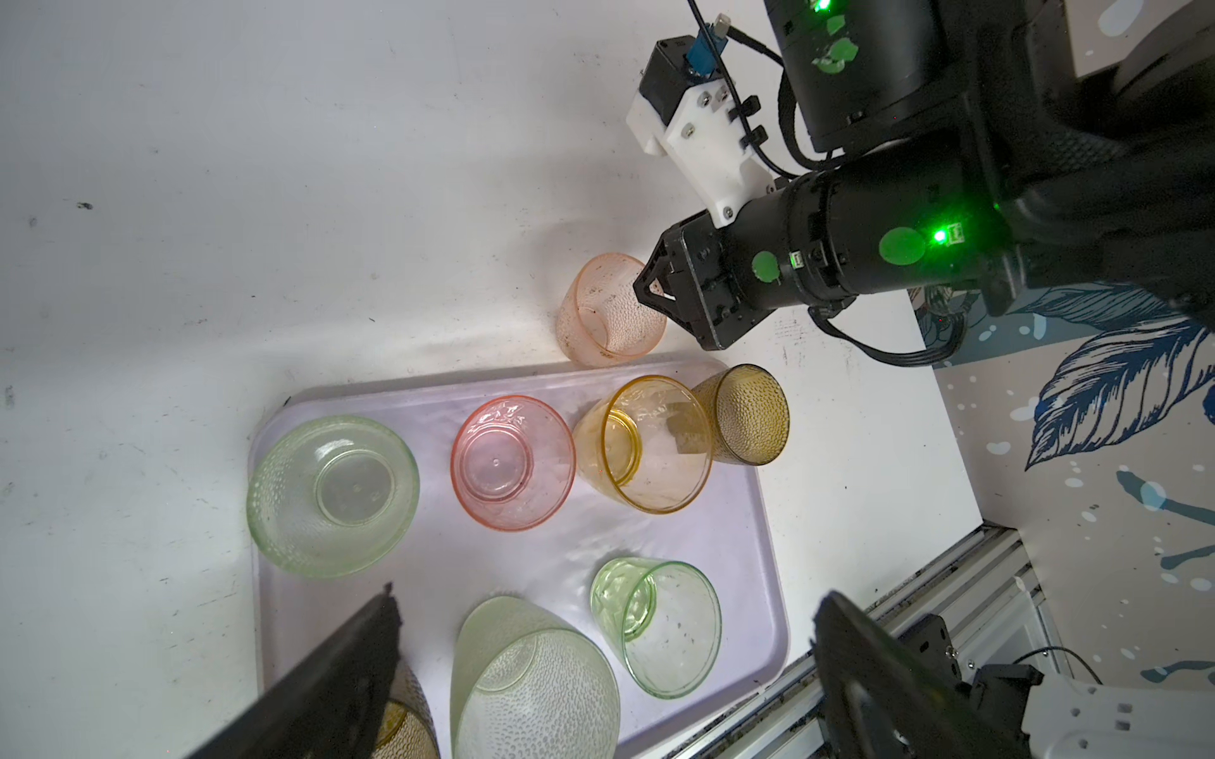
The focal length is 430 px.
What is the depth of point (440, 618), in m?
0.288
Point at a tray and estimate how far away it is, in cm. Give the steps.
Position in the image: (474, 562)
Edge pixels: (256, 599), (771, 545)
Span in the image = √((771 - 256)² + (599 - 545)²) = 518 px
Physical span ≈ 39.0 cm
Depth = focal length × physical span / span in the image = 430 × 39.0 / 518 = 32.4 cm
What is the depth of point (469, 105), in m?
0.371
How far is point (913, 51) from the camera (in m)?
0.136
